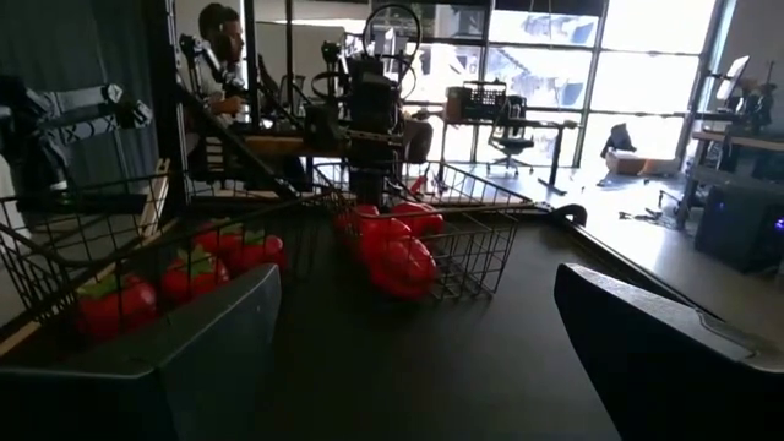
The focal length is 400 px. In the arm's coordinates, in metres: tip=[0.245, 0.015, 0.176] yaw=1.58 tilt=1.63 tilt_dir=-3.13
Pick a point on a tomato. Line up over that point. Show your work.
Tomato: at (113, 314)
Going straight down, the gripper lands: below the picture
Offset right in the picture: about -0.248 m
Offset up in the picture: about 0.210 m
Picture right, in the arm's axes = (cos(yaw), sin(yaw)) = (cos(1.58), sin(1.58)) = (-0.009, 1.000)
Picture up, in the arm's axes = (-sin(yaw), cos(yaw)) = (-1.000, -0.009)
Move = offset right * picture right + offset up * picture up = -0.248 * (-0.009, 1.000) + 0.210 * (-1.000, -0.009) = (-0.208, -0.250) m
New position = tip + move = (0.245, 0.015) + (-0.208, -0.250) = (0.037, -0.235) m
Length of the move = sqrt((-0.208)^2 + (-0.250)^2) = 0.325 m
Already lined up (within 0.02 m)? 0.325 >= 0.02, so no
